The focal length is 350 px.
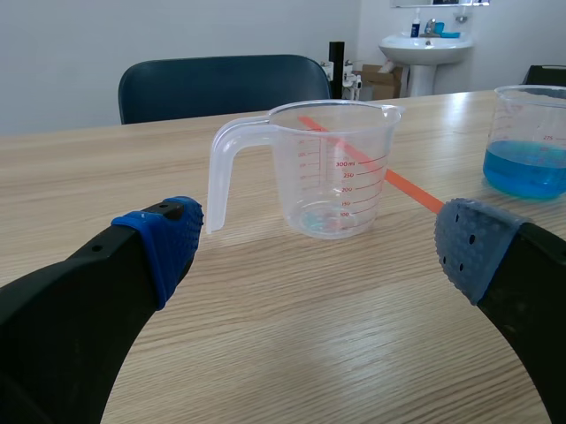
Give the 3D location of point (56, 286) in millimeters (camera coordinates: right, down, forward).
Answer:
(-42, 13, 63)

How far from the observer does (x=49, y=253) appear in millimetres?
252

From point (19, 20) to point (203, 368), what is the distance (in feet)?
6.229

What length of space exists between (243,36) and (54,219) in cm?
202.7

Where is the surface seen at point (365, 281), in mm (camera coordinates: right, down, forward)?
(50, 40, 221)

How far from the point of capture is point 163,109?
2.216 ft

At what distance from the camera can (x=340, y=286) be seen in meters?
0.217

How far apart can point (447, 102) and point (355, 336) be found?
24.44 inches

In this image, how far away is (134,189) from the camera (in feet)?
1.139

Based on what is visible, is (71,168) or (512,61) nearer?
(71,168)

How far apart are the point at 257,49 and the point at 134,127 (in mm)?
1791

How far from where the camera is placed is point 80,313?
2.76 inches

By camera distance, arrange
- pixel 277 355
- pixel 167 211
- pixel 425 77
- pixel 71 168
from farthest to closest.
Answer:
pixel 425 77, pixel 71 168, pixel 277 355, pixel 167 211

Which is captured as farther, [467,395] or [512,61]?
[512,61]

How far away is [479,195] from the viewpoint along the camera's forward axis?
32.4 centimetres

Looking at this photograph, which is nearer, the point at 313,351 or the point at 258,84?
the point at 313,351

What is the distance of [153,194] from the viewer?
33.4 centimetres

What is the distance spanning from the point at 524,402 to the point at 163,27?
2067mm

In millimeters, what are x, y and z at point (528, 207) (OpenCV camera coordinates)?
(213, -10, 302)

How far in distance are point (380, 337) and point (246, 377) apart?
7.2 cm

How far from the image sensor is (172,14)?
1.765 meters

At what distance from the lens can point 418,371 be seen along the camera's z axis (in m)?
0.163

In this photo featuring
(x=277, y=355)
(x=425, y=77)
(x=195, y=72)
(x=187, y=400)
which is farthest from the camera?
(x=425, y=77)
